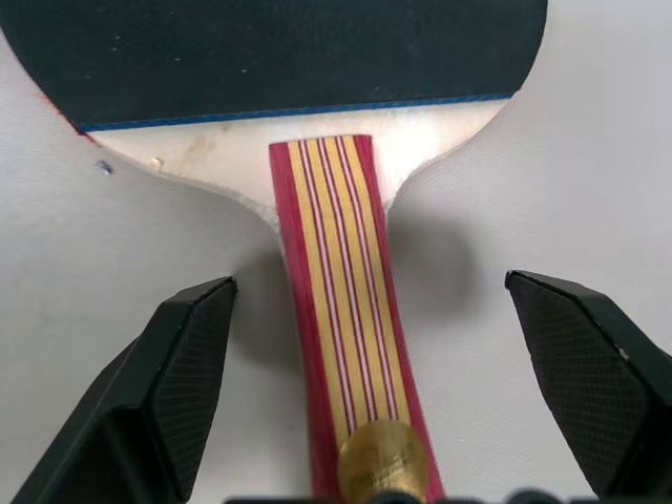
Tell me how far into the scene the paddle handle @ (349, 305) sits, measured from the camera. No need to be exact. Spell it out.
Nine centimetres.
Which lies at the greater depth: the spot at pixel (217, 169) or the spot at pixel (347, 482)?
The spot at pixel (217, 169).
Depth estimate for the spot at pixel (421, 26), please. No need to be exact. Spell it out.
Eleven centimetres.
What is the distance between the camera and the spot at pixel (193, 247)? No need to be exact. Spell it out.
Eleven centimetres.
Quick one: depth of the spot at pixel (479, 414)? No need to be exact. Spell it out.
Eleven centimetres.
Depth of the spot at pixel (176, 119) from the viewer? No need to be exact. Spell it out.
Ten centimetres.
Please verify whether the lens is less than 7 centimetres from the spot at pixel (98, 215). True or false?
False.
